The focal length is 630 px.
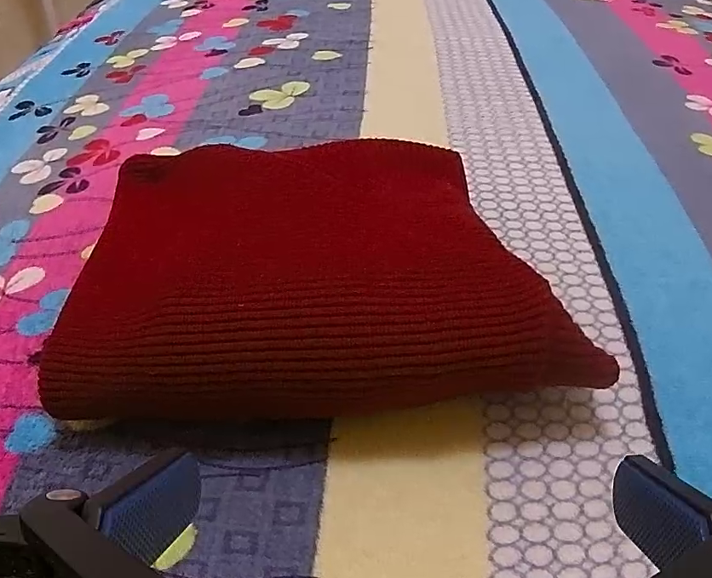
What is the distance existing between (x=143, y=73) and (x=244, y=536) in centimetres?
72.3

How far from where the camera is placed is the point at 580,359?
1.099 feet

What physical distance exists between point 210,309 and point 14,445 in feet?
0.595

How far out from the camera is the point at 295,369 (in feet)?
1.134

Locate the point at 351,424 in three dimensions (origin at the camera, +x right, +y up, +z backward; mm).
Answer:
(-3, -83, -385)

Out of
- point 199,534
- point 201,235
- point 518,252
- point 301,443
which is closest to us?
point 199,534

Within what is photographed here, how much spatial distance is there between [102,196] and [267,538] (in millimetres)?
415

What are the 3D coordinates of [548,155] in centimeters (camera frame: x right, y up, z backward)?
(19.1, 13.5, -60.8)

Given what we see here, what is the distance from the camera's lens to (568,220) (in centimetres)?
52.6

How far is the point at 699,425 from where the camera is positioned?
0.361m

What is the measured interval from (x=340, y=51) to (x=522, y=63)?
0.248m

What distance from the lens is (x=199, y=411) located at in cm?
36.3

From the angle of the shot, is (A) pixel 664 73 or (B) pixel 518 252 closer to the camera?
(B) pixel 518 252

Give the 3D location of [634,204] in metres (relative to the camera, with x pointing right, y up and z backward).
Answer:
(0.254, 0.079, -0.542)

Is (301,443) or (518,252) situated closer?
(301,443)

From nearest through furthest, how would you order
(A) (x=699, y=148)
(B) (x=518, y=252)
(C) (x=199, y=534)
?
(C) (x=199, y=534) → (B) (x=518, y=252) → (A) (x=699, y=148)

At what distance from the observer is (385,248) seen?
14.98 inches

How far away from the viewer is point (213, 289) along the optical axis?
365 mm

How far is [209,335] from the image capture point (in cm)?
34.9

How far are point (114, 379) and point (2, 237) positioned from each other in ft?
1.050

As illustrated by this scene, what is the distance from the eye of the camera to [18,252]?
0.549 meters

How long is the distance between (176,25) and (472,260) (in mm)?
856

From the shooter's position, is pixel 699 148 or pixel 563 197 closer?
pixel 563 197
